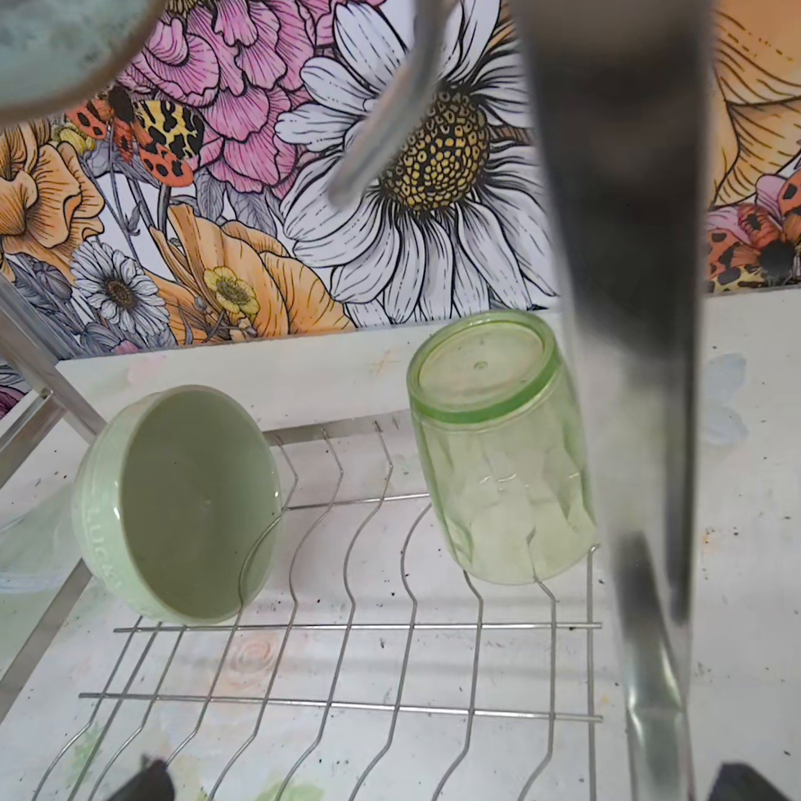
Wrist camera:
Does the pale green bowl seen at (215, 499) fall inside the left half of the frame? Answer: Yes
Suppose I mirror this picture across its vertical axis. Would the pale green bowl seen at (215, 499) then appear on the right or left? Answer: Right
